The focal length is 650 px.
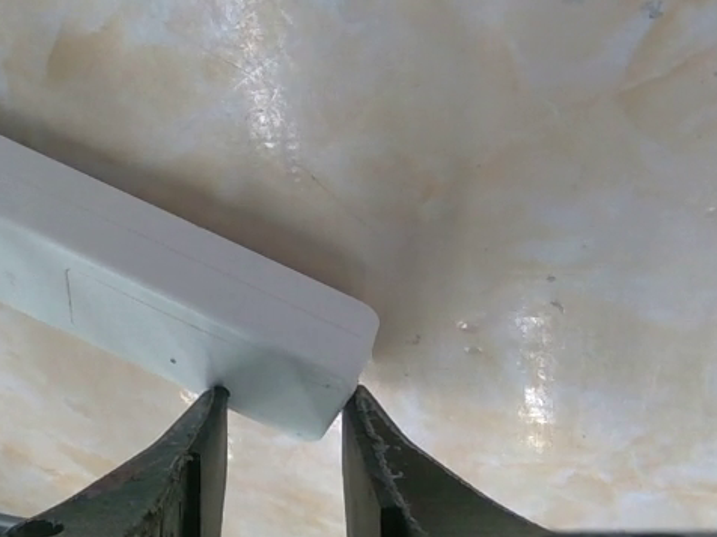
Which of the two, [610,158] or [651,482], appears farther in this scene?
[651,482]

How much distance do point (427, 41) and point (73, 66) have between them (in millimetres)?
69

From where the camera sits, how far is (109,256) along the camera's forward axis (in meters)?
0.123

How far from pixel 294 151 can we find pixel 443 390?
6.6 centimetres

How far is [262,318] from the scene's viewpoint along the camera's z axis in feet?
0.414

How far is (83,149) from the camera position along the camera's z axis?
135 mm

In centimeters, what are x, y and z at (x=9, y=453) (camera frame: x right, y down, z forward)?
(-12.8, 6.8, 22.5)

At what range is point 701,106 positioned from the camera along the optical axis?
104mm

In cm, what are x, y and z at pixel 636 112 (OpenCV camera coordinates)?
(4.3, -2.4, 10.6)

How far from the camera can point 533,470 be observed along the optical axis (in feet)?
0.527

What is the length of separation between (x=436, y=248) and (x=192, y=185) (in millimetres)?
52

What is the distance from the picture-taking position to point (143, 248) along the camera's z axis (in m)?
0.126

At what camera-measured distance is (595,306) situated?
0.423 feet

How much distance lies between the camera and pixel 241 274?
0.425ft

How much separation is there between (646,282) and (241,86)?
3.22 inches

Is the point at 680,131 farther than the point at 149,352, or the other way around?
the point at 149,352

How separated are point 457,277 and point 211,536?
67 mm

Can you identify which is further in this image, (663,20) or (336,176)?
(336,176)

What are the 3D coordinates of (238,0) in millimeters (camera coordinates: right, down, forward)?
(-20, -45, 110)

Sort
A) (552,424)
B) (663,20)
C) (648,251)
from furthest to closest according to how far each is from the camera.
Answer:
(552,424), (648,251), (663,20)

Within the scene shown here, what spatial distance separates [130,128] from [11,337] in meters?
0.091

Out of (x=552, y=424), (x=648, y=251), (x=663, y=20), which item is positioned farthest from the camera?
(x=552, y=424)

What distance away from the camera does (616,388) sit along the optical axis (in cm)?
14.0
